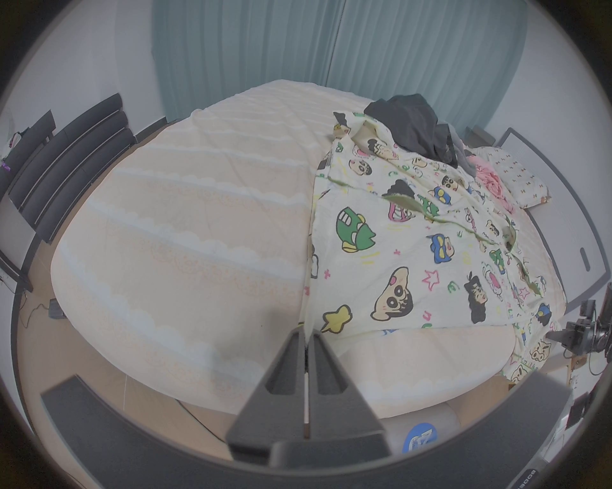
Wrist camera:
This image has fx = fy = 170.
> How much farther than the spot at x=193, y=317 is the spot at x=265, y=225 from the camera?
The depth gap between the spot at x=193, y=317 and the farther spot at x=265, y=225 is 0.052 m.
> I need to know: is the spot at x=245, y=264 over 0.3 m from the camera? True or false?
false
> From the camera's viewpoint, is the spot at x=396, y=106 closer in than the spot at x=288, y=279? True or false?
false
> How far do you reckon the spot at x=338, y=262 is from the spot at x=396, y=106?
The distance of the spot at x=338, y=262 from the spot at x=396, y=106 is about 0.512 m.
